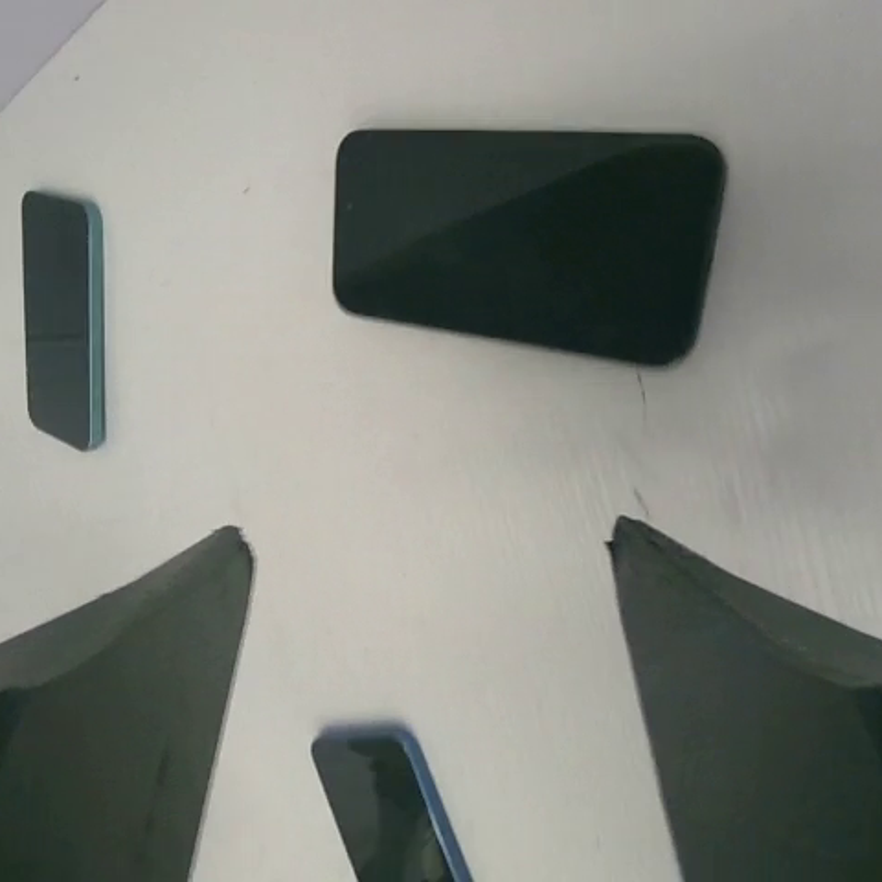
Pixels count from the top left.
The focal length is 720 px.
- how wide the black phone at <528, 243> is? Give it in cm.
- 7.1 centimetres.
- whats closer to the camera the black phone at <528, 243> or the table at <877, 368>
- The table.
